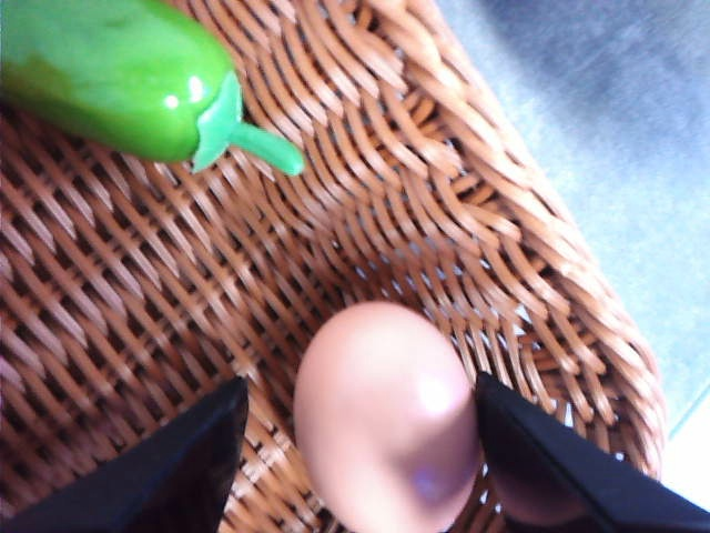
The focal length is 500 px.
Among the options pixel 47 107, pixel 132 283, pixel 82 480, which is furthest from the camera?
pixel 132 283

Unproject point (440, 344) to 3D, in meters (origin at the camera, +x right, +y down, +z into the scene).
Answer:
(0.016, 0.018, 0.115)

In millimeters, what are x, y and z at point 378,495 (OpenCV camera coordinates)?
(2, 47, 104)

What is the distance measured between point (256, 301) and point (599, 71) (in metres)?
0.163

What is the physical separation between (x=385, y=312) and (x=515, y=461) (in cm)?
4.0

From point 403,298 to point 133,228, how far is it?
0.073 m

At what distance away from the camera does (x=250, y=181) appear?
0.139 m

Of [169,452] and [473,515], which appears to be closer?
[169,452]

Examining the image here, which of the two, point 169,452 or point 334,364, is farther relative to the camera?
point 334,364

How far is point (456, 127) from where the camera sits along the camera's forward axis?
104 mm

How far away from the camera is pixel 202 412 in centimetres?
10.3

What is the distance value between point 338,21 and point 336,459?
0.090 m

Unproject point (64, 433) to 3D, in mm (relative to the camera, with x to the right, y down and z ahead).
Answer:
(-73, 40, 121)

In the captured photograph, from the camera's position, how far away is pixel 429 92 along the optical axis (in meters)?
0.102

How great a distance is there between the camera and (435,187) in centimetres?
11.5

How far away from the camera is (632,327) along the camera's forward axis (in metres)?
0.117

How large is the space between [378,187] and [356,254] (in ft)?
0.075

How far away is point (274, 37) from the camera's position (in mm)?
114

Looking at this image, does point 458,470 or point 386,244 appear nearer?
point 458,470

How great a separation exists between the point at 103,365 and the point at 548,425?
10.4 centimetres

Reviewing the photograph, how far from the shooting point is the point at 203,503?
0.316 ft

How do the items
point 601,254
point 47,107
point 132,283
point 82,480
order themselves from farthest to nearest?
point 601,254, point 132,283, point 47,107, point 82,480

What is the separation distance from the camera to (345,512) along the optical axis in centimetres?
10.7
